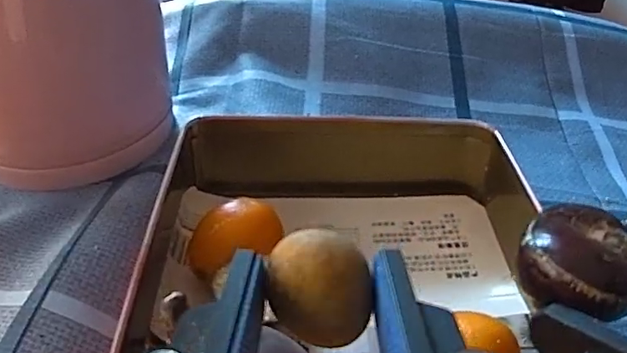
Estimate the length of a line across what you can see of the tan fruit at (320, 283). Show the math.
Physical span ~ 2.7 cm
Opposite edges: (320, 229), (320, 345)
Span in the image = 345 - 229 = 116 px
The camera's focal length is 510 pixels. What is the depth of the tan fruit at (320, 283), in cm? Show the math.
Depth = focal length * physical span / span in the image = 510 * 2.7 / 116 = 11.9 cm
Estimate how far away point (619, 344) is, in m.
0.098
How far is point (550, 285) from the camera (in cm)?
12.1
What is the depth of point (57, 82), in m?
0.239
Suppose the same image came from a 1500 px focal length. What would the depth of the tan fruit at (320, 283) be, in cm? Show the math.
Depth = focal length * physical span / span in the image = 1500 * 2.7 / 116 = 34.9 cm
